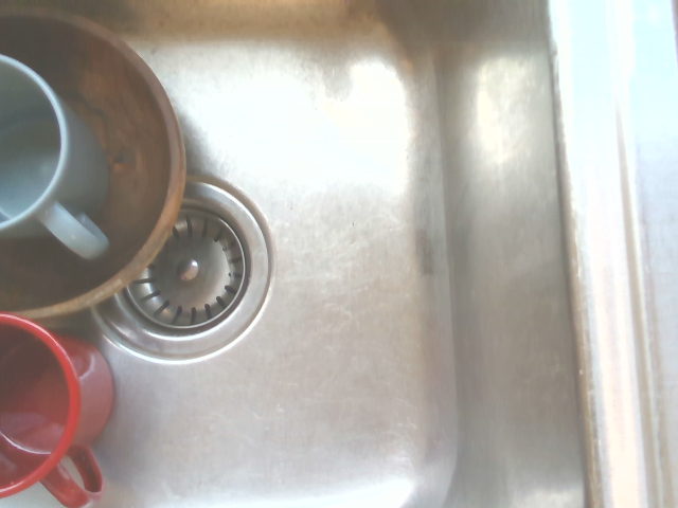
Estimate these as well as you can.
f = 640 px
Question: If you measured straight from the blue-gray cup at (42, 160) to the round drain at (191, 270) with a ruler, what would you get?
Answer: About 4.3 in, straight-line.

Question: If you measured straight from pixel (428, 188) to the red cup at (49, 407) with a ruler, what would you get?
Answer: About 10.5 in, straight-line.

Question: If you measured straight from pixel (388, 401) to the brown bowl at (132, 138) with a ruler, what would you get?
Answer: About 8.8 in, straight-line.

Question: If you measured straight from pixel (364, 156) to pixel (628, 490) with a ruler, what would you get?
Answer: About 9.8 in, straight-line.

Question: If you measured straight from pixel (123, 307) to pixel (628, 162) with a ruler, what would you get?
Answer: About 11.9 in, straight-line.

